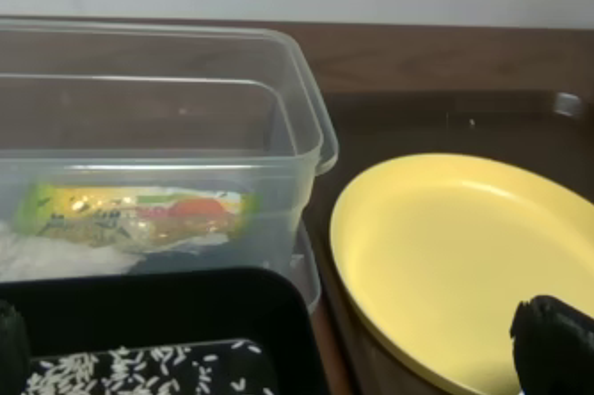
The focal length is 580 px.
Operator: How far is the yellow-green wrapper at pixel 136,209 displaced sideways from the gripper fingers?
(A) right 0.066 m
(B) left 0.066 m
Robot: (B)
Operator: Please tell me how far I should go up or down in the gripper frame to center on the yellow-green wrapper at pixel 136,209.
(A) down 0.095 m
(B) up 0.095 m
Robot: (A)
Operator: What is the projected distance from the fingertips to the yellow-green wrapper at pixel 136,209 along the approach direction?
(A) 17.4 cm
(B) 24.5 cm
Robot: (A)
